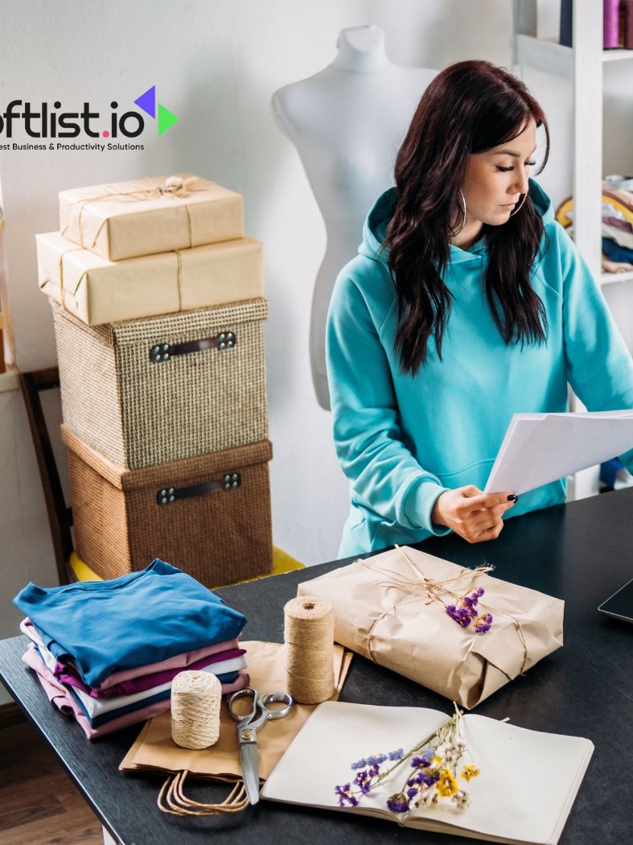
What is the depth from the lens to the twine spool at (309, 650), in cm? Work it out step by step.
Edge pixels: (307, 596), (311, 704)
True size parallel to the image plane ~ 13.1 cm
Size in pixels = sqrt((311 - 307)**2 + (704 - 596)**2) = 108 px
Focal length ~ 1260 px
Distance from the camera = focal length * true size / size in pixels = 1260 * 13.1 / 108 = 152.8 cm
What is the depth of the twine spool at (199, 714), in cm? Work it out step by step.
Edge pixels: (197, 670), (193, 749)
True size parallel to the image plane ~ 9.1 cm
Size in pixels = sqrt((197 - 193)**2 + (749 - 670)**2) = 79 px
Distance from the camera = focal length * true size / size in pixels = 1260 * 9.1 / 79 = 145.1 cm
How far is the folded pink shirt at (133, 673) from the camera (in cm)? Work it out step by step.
Edge pixels: (21, 629), (242, 651)
True size parallel to the image plane ~ 26.9 cm
Size in pixels = sqrt((242 - 21)**2 + (651 - 629)**2) = 222 px
Distance from the camera = focal length * true size / size in pixels = 1260 * 26.9 / 222 = 152.7 cm
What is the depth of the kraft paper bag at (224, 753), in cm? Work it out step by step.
Edge pixels: (120, 769), (351, 654)
True size parallel to the image plane ~ 29.9 cm
Size in pixels = sqrt((351 - 120)**2 + (769 - 654)**2) = 258 px
Distance from the camera = focal length * true size / size in pixels = 1260 * 29.9 / 258 = 146.0 cm
